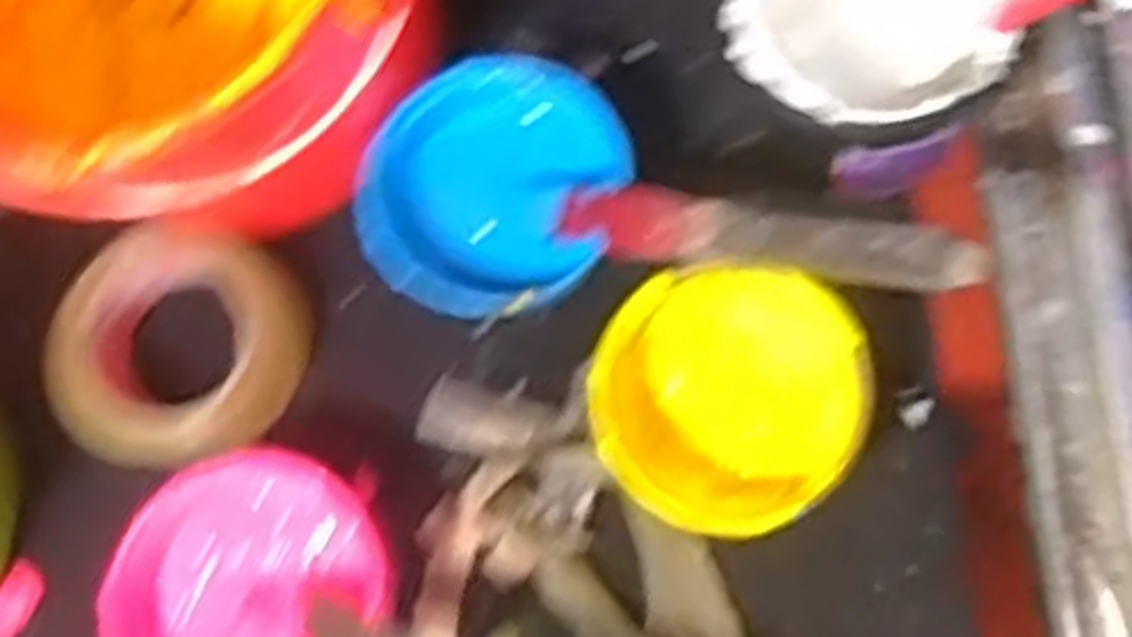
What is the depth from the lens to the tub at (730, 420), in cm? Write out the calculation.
Edges: (584, 403), (875, 403)
True size parallel to the image plane ≈ 13.4 cm
Size in the image = 875 - 584 = 291 px
Focal length ≈ 1370 px
Depth = focal length * true size / size in the image = 1370 * 13.4 / 291 = 63.1 cm
